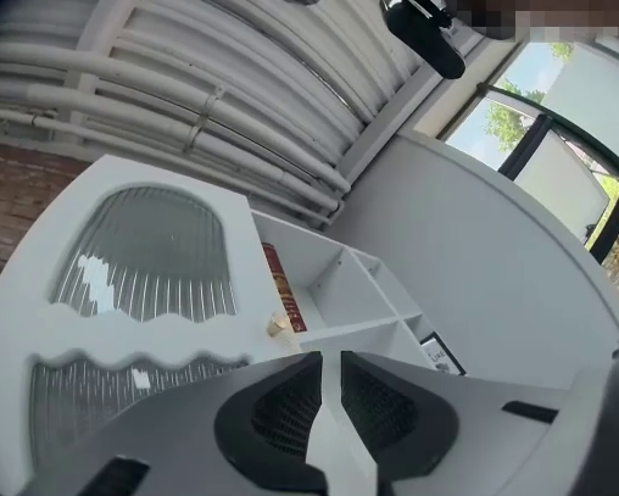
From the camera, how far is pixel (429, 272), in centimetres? Approximately 92.3 cm.
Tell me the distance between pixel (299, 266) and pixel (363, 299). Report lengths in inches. Approximately 9.4 in.
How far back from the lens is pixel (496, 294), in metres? Approximately 0.635 m.
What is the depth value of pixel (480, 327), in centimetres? Approximately 65.2 cm.
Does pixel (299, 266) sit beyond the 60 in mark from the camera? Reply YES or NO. NO.
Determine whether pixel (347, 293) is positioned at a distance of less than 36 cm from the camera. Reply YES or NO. NO.
